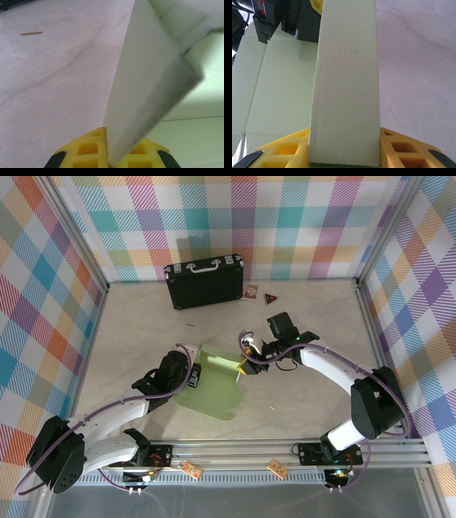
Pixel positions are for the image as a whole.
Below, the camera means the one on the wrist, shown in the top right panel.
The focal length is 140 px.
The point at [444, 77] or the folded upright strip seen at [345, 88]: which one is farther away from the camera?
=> point at [444, 77]
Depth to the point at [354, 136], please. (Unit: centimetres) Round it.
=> 7
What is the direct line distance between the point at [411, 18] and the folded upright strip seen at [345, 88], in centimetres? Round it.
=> 31
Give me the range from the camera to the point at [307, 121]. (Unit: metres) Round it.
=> 0.17
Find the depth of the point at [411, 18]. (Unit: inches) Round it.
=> 12
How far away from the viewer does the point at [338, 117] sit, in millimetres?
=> 72
